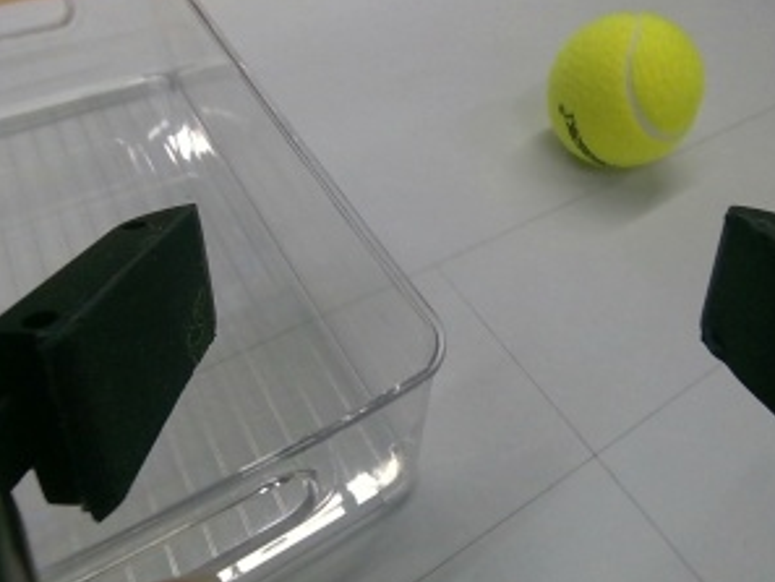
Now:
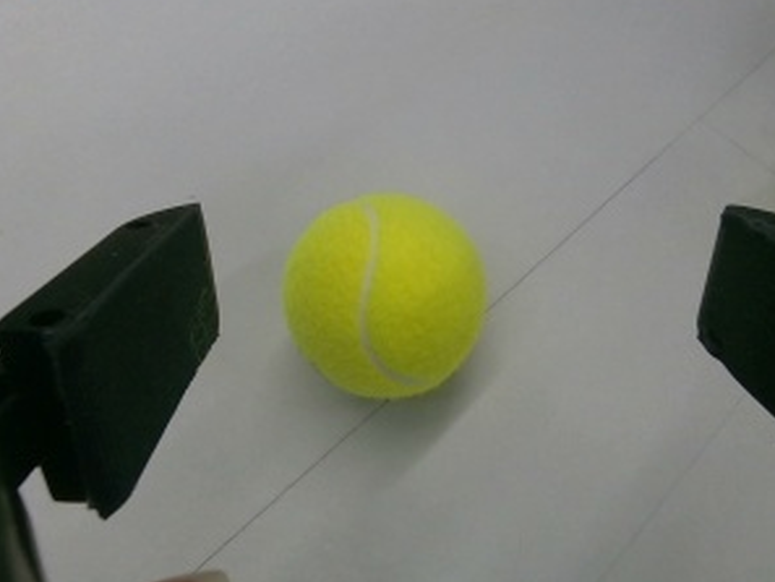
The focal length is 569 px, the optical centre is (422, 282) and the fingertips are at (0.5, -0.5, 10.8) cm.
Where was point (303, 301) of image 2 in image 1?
[575, 77]
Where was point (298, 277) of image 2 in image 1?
[566, 67]
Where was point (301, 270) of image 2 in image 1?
[568, 61]
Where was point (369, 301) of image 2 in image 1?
[631, 72]
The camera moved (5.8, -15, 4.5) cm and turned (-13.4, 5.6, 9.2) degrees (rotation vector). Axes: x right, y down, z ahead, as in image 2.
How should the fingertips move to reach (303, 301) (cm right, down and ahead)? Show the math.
In image 1: (575, 77)
Lens distortion: small
Corrected for the turn = (575, 77) rotated by (13.4, -5.6, -9.2) degrees = (483, -105)
Disparity in y = -105 - 301 = -406 px
Pixels from centre = -105 - 282 = -387 px
Depth = (focal length * move down - pixels from centre * move ahead) / disparity = (569 * (-15) - (-387) * 4.5) / (-406) = (-8535 - (-1741.5)) / (-406) = -6793.5 / (-406) = 16.7 cm
Right of the camera = (x - centre x) * depth / focal length = (303 - 422) * 16.7 / 569 = -3.5 cm
Down from the camera = (y - centre y) * depth / focal length = (301 - 282) * 16.7 / 569 = 0.6 cm
Offset = (right, down, depth) - fingertips = (-3.5, 0.6, 16.7) - (0.5, -0.5, 10.8) = (-4.0, 1.1, 5.9) cm
Between the fingers? no
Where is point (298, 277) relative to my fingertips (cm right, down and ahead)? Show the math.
In image 1: (566, 67)
Lens distortion: small
Corrected for the turn = (566, 67) rotated by (13.4, -5.6, -9.2) degrees = (472, -116)
Disparity in y = -116 - 277 = -393 px
Pixels from centre = -116 - 282 = -398 px
Depth = (focal length * move down - pixels from centre * move ahead) / disparity = (569 * (-15) - (-398) * 4.5) / (-393) = (-8535 - (-1791)) / (-393) = -6744 / (-393) = 17.2 cm
Right of the camera = (x - centre x) * depth / focal length = (298 - 422) * 17.2 / 569 = -3.7 cm
Down from the camera = (y - centre y) * depth / focal length = (277 - 282) * 17.2 / 569 = -0.2 cm
Offset = (right, down, depth) - fingertips = (-3.7, -0.2, 17.2) - (0.5, -0.5, 10.8) = (-4.2, 0.3, 6.4) cm
Between the fingers? no
